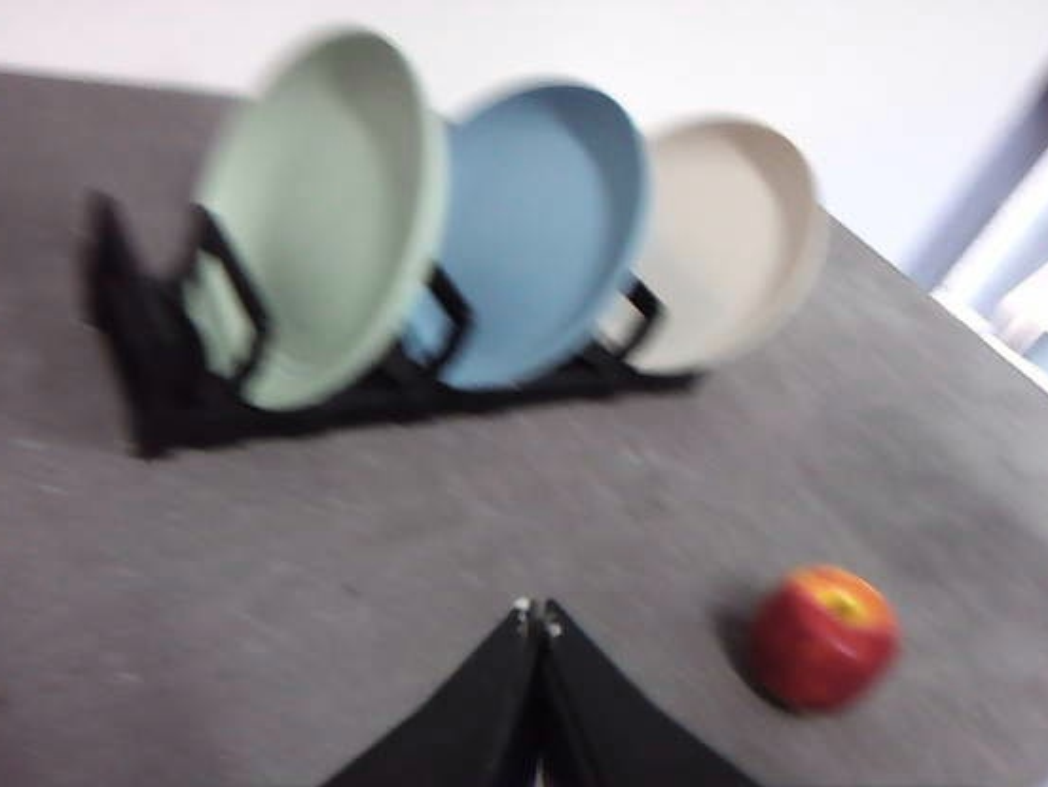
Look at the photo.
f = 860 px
### Which way should the camera pan to push the apple out of the frame as quickly as possible: left or right?
left

### Measuring sideways from the apple, which edge of the frame, left or right, could a ruler reach only in the longest distance?
left

### In which direction, left or right, would the green plate at (319, 207) travel across the frame if it were brought toward the middle?
right

